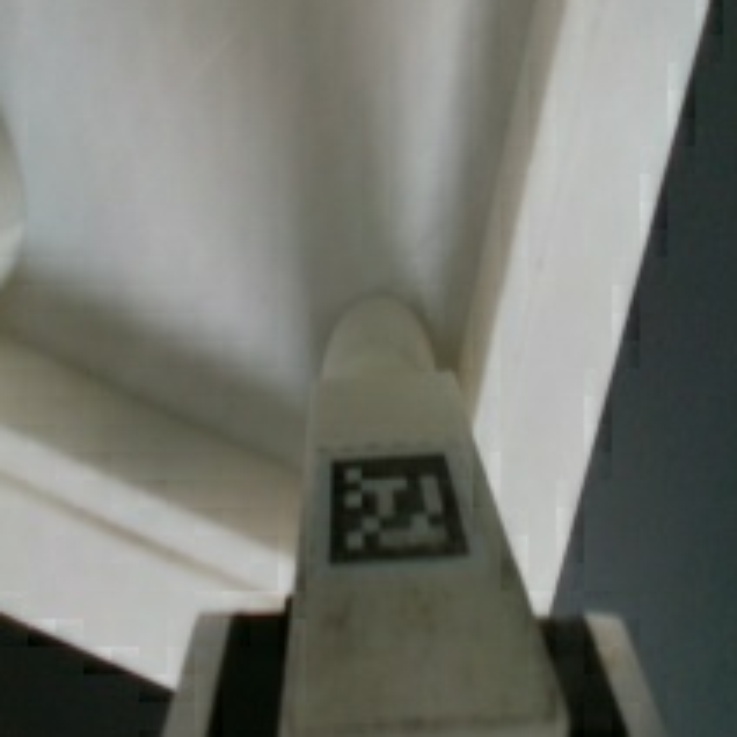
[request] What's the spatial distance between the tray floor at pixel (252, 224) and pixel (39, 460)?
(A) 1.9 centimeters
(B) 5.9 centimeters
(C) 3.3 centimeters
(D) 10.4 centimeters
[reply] (B)
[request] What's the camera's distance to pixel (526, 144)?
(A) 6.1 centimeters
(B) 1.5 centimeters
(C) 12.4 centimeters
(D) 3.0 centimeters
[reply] (C)
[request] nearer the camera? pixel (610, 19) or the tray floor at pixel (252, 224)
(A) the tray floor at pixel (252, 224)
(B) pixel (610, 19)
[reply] (B)
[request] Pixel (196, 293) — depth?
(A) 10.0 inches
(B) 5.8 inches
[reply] (B)
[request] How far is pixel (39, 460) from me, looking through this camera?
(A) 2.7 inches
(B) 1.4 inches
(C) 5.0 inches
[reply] (C)
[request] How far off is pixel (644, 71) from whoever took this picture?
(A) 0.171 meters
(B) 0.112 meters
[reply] (B)
